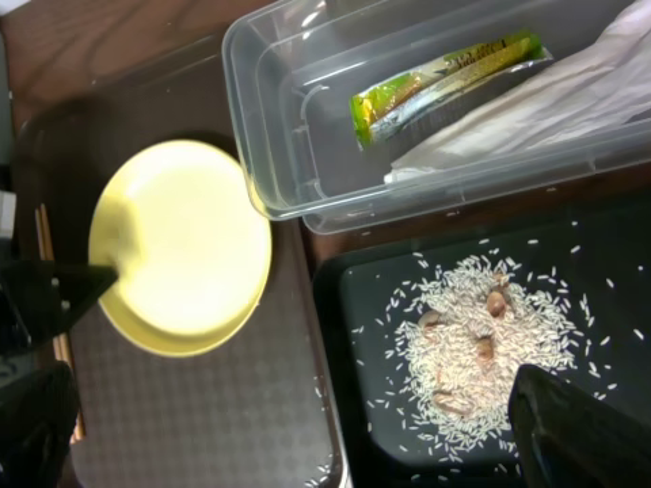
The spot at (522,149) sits 0.29 m from the camera.
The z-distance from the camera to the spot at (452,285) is 0.33 m.
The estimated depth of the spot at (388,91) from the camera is 0.32 m.
